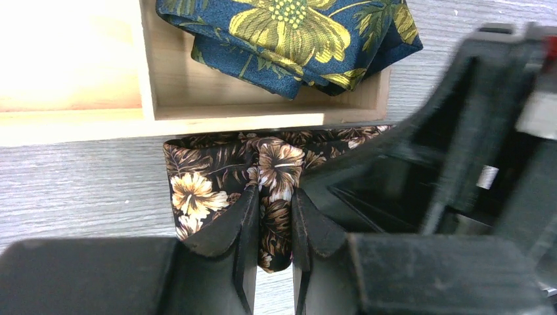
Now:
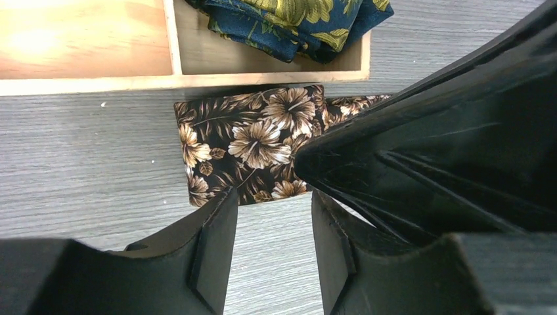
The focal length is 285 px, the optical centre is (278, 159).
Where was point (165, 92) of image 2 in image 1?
hidden
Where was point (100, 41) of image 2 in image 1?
[60, 63]
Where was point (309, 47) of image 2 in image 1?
[315, 84]
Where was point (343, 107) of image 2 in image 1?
[351, 142]
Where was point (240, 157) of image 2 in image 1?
hidden
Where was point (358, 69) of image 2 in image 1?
[374, 108]
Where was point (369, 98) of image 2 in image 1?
[380, 129]
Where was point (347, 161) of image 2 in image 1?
moved
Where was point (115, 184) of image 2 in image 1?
[82, 228]
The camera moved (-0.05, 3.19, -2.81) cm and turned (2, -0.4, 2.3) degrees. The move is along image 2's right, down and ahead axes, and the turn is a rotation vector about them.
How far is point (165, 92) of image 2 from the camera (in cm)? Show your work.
In image 1: hidden, so can't triangulate
Estimated depth ≈ 18.2 cm
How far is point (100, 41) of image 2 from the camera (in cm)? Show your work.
In image 1: (60, 63)
Lens distortion: small
With the camera's turn undone = (60, 63) rotated by (-2, 0.4, -2.3) degrees = (62, 83)
Shift in y = 83 - 41 = 42 px
Pixels from centre = 83 - 159 = -76 px
Depth = (focal length × move down - pixels from centre × move ahead) / shift = (285 × 3.19 - (-76) × (-2.81)) / 42 = (909.15 - 213.56) / 42 = 695.59 / 42 = 16.6 cm
